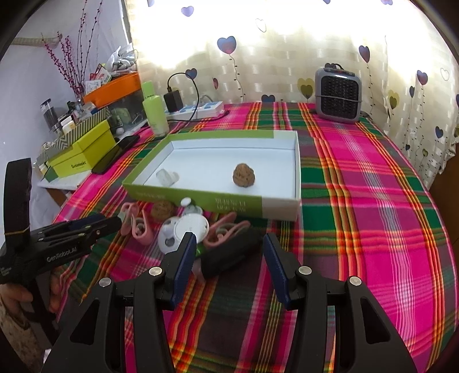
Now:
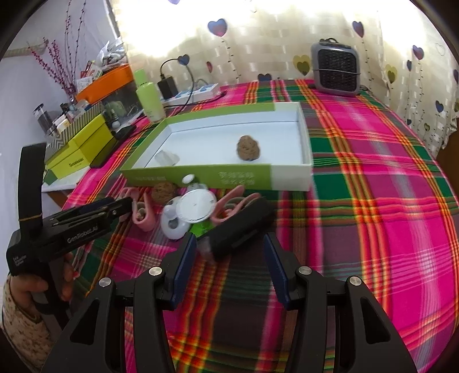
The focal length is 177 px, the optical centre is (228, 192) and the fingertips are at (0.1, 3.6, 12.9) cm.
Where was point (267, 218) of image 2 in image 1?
[254, 246]
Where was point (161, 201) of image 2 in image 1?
[159, 218]
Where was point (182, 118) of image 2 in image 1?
[184, 136]
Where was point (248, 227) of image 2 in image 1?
[235, 252]
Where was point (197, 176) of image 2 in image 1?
[194, 199]
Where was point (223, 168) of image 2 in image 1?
[218, 195]
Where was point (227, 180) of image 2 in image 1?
[221, 205]
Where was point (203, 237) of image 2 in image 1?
[196, 259]
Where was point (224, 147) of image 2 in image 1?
[222, 171]
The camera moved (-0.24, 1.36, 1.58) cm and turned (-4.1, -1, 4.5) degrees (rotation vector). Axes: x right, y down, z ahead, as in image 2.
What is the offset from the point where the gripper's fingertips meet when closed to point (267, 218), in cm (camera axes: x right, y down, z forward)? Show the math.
In image 1: (254, 246)
Lens distortion: too large to triangulate
Estimated depth: about 13.4 cm
Right of the camera: about 3.1 cm
Down from the camera: about 2.0 cm
From the fingertips = (right, down, depth) - fingertips = (3.1, 2.0, 13.4) - (0.1, 3.6, 12.9) = (3.0, -1.6, 0.5) cm
Between the fingers? maybe
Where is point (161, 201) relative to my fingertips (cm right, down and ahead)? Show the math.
In image 1: (159, 218)
Lens distortion: small
With the camera's turn undone = (159, 218) rotated by (4.1, 1, -4.5) degrees = (165, 210)
Parallax in y = 210 - 201 = 9 px, too small to triangulate
Estimated depth: about 18.6 cm
Right of the camera: about -7.4 cm
Down from the camera: about 1.0 cm
From the fingertips = (right, down, depth) - fingertips = (-7.4, 1.0, 18.6) - (0.1, 3.6, 12.9) = (-7.5, -2.6, 5.7) cm
Between the fingers? no
